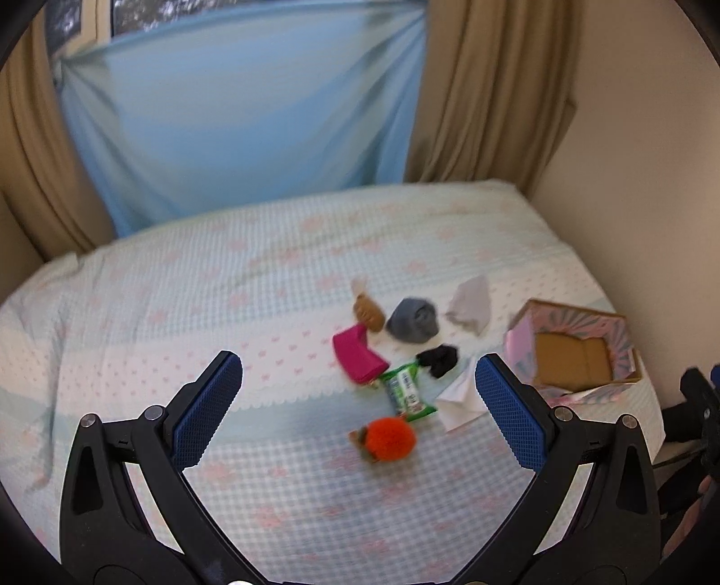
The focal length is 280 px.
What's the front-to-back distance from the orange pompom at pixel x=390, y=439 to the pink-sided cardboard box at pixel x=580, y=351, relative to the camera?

13.0 centimeters

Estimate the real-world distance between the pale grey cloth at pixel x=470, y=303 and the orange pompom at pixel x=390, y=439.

34.0 centimeters

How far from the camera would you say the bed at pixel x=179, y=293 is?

51.3 centimeters

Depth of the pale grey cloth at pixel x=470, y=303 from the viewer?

56.7 centimeters

